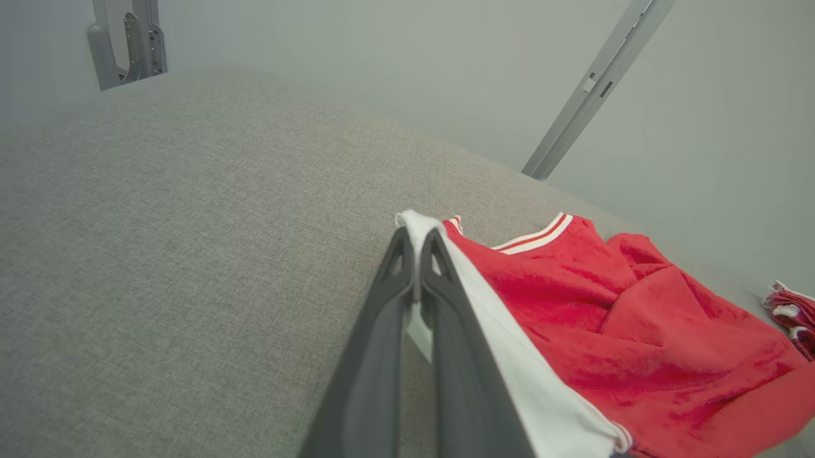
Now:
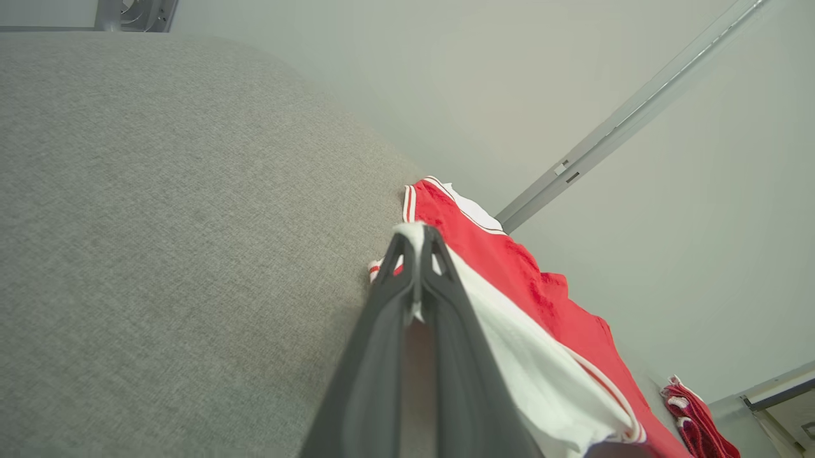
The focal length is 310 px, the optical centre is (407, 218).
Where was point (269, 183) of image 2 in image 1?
[242, 193]
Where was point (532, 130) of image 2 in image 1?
[543, 50]
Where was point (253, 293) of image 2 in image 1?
[236, 308]
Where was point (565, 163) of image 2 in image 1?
[592, 75]
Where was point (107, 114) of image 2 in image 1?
[75, 174]
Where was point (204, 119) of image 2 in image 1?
[170, 150]
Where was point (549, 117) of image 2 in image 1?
[559, 29]
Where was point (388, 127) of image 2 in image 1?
[390, 101]
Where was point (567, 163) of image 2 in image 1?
[595, 75]
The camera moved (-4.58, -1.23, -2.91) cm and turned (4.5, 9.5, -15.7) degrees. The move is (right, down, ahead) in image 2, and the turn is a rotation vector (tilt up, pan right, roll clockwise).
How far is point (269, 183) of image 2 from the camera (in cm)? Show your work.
Same point in image 1: (242, 193)
Lens distortion: small
With the camera's turn undone = (242, 193) rotated by (-4.5, -9.5, 15.7) degrees = (183, 160)
Parallax in x = 183 - 269 = -86 px
Pixels from centre = 183 - 407 = -224 px
Depth = (focal length · move right - pixels from centre · move ahead) / parallax = (310 · (-4.58) - (-224) · (-2.91)) / (-86) = (-1419.8 - 651.84) / (-86) = -2071.64 / (-86) = 24.1 cm
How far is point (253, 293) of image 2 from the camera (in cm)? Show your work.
Same point in image 1: (236, 308)
Lens distortion: small
With the camera's turn undone = (236, 308) rotated by (-4.5, -9.5, 15.7) degrees = (132, 283)
Parallax in x = 132 - 253 = -121 px
Pixels from centre = 132 - 407 = -275 px
Depth = (focal length · move right - pixels from centre · move ahead) / parallax = (310 · (-4.58) - (-275) · (-2.91)) / (-121) = (-1419.8 - 800.25) / (-121) = -2220.05 / (-121) = 18.3 cm
